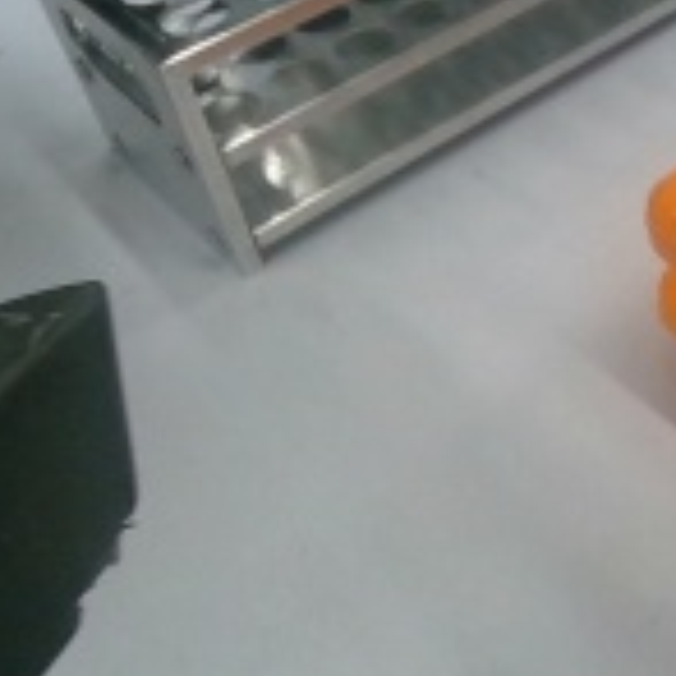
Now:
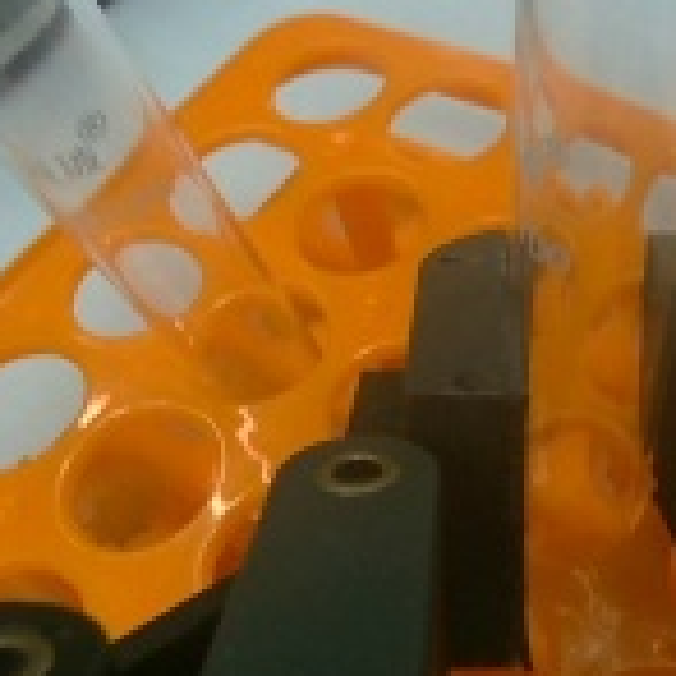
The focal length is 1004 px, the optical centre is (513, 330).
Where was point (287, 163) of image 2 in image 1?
out of view
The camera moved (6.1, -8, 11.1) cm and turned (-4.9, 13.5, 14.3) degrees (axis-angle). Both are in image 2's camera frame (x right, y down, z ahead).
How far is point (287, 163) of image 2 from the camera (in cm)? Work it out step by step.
Match in image 1: out of view, so can't triangulate
Estimated depth ≈ 15.4 cm
